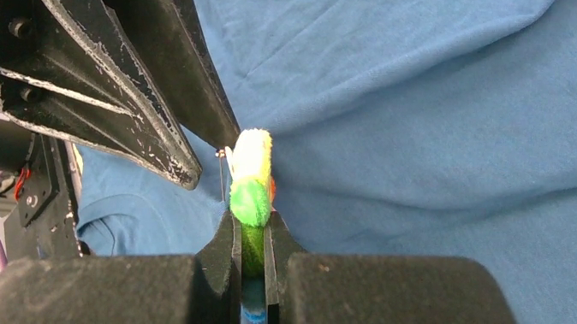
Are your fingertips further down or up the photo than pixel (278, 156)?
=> down
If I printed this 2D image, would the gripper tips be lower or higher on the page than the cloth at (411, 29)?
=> lower
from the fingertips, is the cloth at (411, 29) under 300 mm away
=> yep
